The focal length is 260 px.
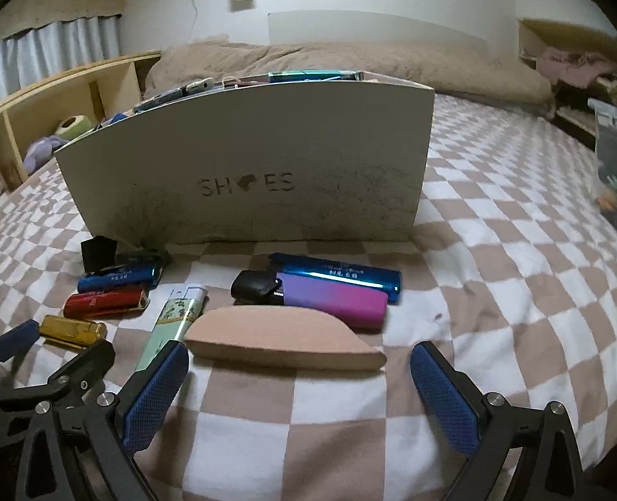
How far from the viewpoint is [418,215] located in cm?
21.0

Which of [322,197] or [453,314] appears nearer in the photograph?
[453,314]

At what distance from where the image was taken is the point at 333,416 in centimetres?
9.0

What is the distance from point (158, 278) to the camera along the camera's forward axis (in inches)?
6.21

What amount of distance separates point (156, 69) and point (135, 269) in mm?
1223

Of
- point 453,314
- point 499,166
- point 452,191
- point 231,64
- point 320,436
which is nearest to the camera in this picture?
point 320,436

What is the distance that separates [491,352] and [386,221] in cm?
11.4

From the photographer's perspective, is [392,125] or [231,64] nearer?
[392,125]

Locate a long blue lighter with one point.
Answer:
[337,270]

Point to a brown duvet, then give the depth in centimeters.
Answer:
(298, 64), 86.5 centimeters

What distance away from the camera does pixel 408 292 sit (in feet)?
0.468

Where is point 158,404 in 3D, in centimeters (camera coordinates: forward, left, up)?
(7.1, 5.3, -5.4)

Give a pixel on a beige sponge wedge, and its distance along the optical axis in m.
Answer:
[286, 339], 0.106 m

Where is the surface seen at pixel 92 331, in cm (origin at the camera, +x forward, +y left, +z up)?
(11.5, 13.2, -4.7)

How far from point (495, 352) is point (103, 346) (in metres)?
0.211

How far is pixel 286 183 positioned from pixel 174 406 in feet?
0.469

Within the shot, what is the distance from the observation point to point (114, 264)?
6.95 inches

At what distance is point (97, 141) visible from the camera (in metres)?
0.138

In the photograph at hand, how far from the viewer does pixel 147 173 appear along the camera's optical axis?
159mm

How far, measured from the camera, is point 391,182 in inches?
6.46

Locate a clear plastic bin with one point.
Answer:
(616, 162)
